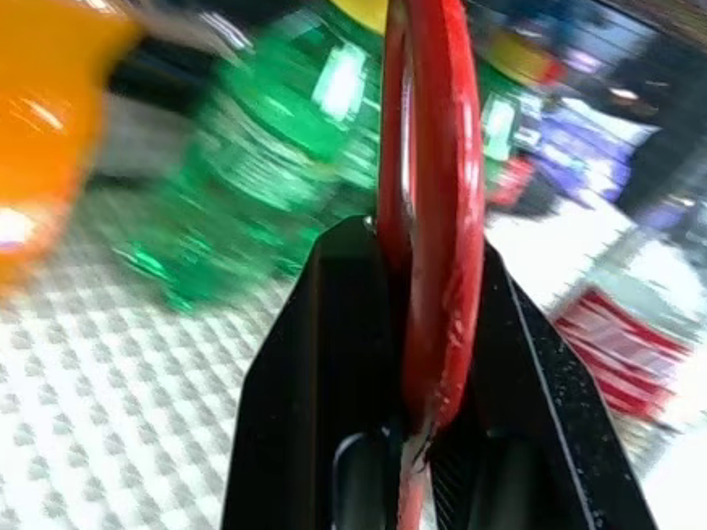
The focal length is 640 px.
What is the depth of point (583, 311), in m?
0.243
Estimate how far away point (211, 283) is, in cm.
27.9
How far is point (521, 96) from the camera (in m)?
0.330
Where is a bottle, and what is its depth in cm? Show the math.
Location: (287, 128)
Endpoints: (217, 84), (337, 195)
Apparent size = √((337 - 217)² + (195 - 84)²) = 163 px
Actual size ≈ 6.5 cm
Depth = focal length × actual size / apparent size = 640 × 6.5 / 163 = 25.5 cm
